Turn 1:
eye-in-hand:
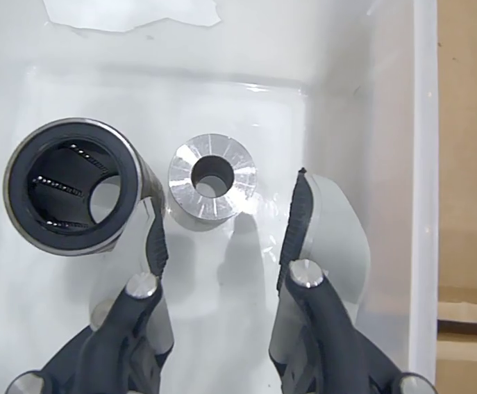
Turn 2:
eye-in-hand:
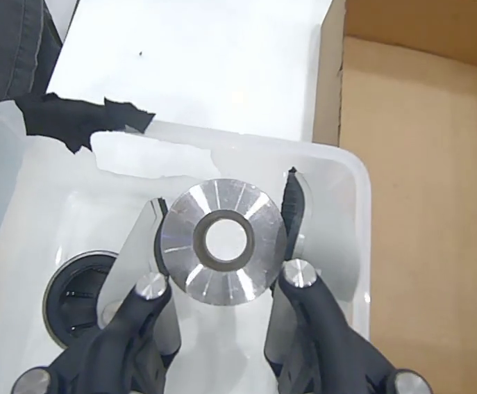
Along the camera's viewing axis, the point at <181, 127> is 16.6 centimeters out.
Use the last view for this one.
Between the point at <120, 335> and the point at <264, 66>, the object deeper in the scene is the point at <264, 66>.
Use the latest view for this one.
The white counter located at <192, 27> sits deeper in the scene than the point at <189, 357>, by 8.5 centimeters.
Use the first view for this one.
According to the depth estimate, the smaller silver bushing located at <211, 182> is 15.7 centimeters from the camera.
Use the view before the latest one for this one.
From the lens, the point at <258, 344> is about 18.8 centimeters away.
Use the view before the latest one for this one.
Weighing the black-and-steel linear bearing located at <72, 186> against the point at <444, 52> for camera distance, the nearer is the black-and-steel linear bearing located at <72, 186>.
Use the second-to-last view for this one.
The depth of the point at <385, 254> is 11.7 centimeters.
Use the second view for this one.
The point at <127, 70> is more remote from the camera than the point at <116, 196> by 3.8 centimeters.
